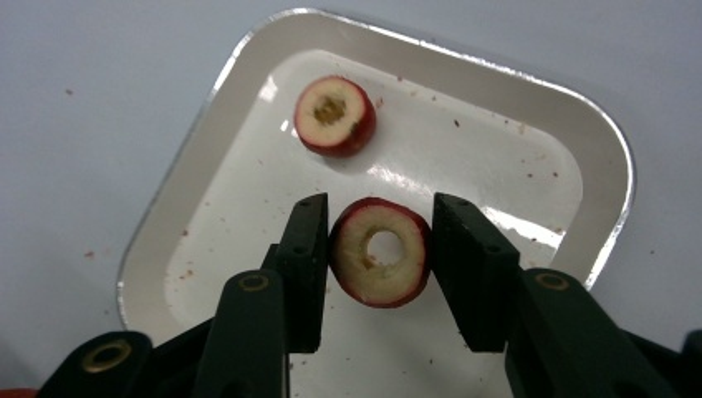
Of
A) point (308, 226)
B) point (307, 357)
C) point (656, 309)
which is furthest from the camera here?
point (307, 357)

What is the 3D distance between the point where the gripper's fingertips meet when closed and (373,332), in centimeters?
4.3

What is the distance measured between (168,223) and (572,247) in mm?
154

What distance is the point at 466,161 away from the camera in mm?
128

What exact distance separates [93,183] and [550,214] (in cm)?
21.6

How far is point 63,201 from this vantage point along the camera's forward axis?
195 millimetres

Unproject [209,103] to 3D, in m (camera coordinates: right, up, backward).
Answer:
(-0.059, 0.040, -0.150)

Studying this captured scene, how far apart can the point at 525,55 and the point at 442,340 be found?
106mm

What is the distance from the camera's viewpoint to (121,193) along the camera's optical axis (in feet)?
0.599

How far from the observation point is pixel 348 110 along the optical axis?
0.126m

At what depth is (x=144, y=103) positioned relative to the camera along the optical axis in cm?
18.9

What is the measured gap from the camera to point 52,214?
0.643 feet

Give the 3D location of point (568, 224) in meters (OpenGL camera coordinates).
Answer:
(0.070, -0.008, -0.114)

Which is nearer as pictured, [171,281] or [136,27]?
[171,281]

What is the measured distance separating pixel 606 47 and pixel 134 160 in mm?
211

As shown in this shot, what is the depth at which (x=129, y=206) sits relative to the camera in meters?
0.179

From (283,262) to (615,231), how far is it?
0.089 meters

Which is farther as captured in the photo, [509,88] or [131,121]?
[131,121]

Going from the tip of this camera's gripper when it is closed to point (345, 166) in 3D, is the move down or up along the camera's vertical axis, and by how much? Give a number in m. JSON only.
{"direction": "up", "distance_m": 0.019}

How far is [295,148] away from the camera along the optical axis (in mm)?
151

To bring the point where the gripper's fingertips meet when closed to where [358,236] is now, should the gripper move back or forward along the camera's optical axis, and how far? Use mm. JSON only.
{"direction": "back", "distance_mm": 29}

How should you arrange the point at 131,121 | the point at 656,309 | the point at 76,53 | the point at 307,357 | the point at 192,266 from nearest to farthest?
the point at 656,309 → the point at 307,357 → the point at 192,266 → the point at 131,121 → the point at 76,53

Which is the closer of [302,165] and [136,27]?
[302,165]

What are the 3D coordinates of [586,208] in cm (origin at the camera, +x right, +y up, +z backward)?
(7.3, -0.3, -11.1)

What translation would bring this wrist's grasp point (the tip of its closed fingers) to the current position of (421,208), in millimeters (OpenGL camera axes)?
(17, 3, -17)

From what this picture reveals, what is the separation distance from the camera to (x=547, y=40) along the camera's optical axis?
0.130 meters

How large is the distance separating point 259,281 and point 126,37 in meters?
0.206
